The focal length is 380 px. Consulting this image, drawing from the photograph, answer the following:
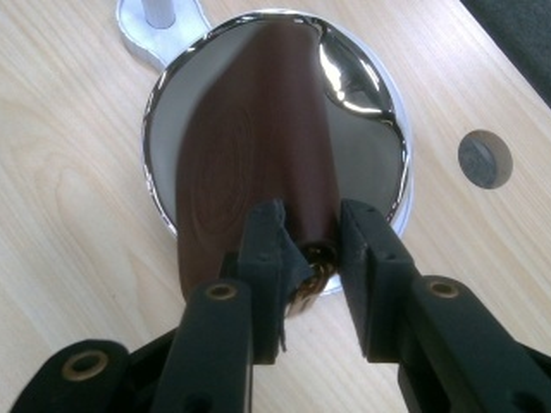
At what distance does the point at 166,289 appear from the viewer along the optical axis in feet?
0.785

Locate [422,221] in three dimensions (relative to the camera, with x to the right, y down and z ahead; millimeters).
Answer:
(109, 11, 277)

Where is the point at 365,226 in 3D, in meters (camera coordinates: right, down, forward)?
(0.021, 0.005, 0.089)

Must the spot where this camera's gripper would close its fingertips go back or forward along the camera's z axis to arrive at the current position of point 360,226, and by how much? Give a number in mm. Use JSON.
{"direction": "back", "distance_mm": 24}

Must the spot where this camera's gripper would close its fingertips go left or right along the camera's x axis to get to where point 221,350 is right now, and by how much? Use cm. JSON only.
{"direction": "left", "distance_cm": 1.7}

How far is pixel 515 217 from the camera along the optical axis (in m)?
0.290

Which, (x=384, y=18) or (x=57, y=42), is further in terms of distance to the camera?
(x=384, y=18)

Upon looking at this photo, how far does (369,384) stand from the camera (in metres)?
0.250

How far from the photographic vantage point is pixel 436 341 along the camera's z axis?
0.194 feet

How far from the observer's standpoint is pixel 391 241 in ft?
0.268

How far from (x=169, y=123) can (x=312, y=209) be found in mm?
102

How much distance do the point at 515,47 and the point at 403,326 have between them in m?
1.356

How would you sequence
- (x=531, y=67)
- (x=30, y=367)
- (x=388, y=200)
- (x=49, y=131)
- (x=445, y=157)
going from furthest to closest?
(x=531, y=67)
(x=445, y=157)
(x=49, y=131)
(x=30, y=367)
(x=388, y=200)

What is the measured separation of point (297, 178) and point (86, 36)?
0.237 meters

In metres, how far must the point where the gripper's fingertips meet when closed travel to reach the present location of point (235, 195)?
0.031

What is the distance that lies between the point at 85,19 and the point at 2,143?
0.103 m

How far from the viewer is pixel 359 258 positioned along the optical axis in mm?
85

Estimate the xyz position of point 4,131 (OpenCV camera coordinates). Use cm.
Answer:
(-17.5, -4.8, 24.0)

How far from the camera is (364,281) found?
0.081 m

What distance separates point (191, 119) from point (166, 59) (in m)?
0.109

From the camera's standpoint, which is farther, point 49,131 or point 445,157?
point 445,157

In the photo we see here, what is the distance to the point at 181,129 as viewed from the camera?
0.172 metres

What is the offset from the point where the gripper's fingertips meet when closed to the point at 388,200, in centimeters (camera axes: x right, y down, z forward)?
(4.0, -0.9, 4.9)

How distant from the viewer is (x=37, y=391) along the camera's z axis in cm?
5.1

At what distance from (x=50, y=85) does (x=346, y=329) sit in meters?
0.259

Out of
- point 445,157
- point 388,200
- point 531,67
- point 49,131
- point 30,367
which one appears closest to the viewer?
point 388,200

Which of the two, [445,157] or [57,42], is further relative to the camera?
[445,157]
